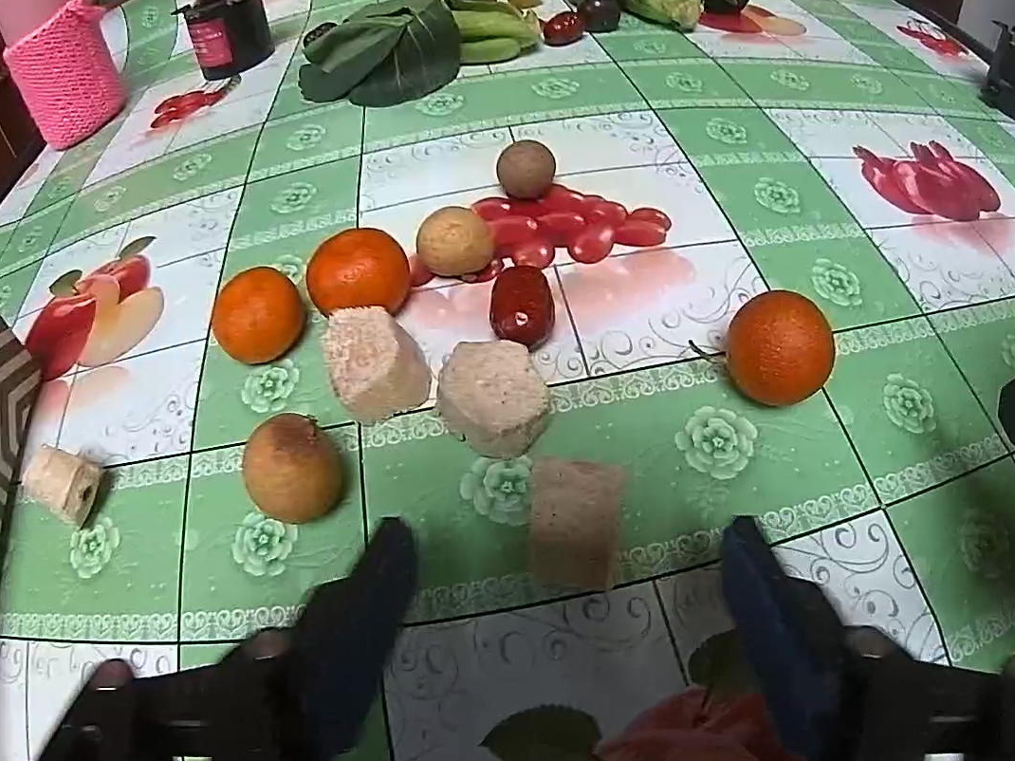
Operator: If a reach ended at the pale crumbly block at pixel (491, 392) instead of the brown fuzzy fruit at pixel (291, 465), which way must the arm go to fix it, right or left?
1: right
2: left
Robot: 2
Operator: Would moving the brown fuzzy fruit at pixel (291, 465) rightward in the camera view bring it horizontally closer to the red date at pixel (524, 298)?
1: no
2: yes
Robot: 2
